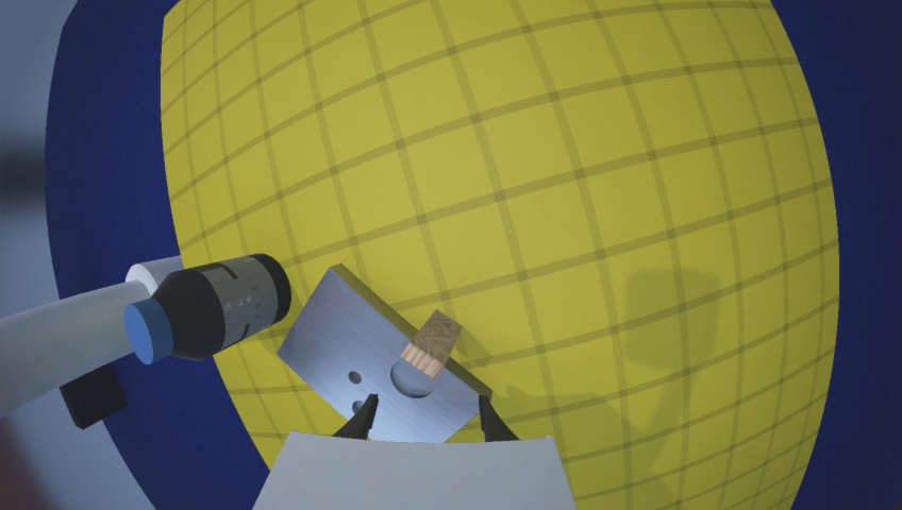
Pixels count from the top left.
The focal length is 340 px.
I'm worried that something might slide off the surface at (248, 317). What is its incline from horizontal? approximately 90 degrees
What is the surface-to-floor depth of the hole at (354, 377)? approximately 5 mm
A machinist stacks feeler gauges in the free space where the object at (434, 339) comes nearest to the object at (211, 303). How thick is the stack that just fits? approximately 93 mm
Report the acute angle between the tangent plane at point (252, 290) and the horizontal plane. approximately 90 degrees
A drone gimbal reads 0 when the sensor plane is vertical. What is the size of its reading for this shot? approximately 77 degrees
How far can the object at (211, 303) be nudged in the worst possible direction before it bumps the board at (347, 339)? approximately 13 mm
